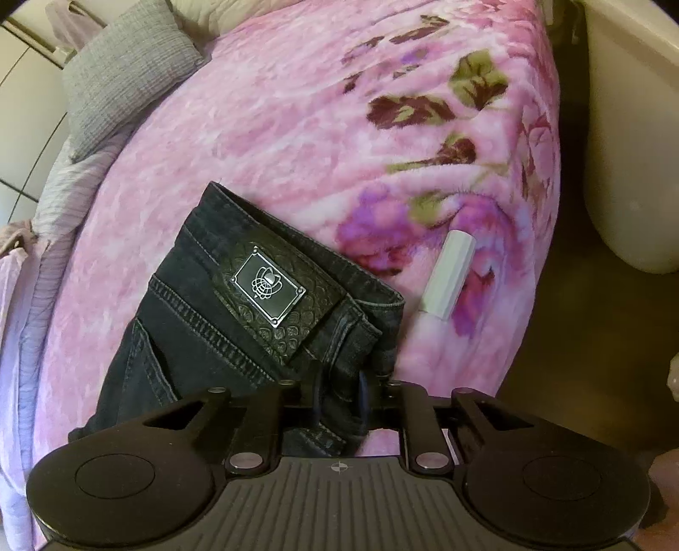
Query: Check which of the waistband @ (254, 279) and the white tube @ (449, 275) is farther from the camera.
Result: Seen from the camera, of the waistband @ (254, 279) and the white tube @ (449, 275) the further one is the waistband.
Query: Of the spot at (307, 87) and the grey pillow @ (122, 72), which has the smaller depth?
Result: Looking at the spot at (307, 87) and the grey pillow @ (122, 72), the camera sits closer to the spot at (307, 87).
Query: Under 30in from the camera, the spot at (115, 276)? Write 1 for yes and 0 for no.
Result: 1
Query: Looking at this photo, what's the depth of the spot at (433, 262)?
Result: In camera coordinates, the spot at (433, 262) has a depth of 153mm.
